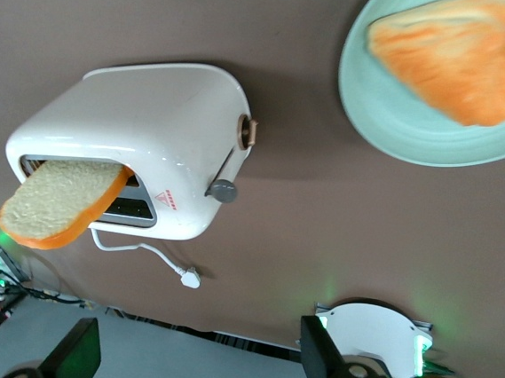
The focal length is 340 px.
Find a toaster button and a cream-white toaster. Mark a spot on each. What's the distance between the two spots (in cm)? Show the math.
Toaster button: at (224, 190), depth: about 29.6 cm
Cream-white toaster: at (150, 117), depth: about 29.6 cm
Offset in the image plane: about 9.0 cm
Depth offset = 29.6 - 29.6 = 0.0 cm
Total distance = sqrt(offset in the image plane^2 + depth offset^2) = sqrt(9.0^2 + 0.0^2) = 9.0 cm
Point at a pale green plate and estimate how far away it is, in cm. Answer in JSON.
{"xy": [371, 98], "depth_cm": 34.1}
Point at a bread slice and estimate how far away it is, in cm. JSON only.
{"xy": [60, 201], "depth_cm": 30.0}
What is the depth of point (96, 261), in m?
0.801
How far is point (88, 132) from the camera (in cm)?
29.9
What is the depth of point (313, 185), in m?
0.446
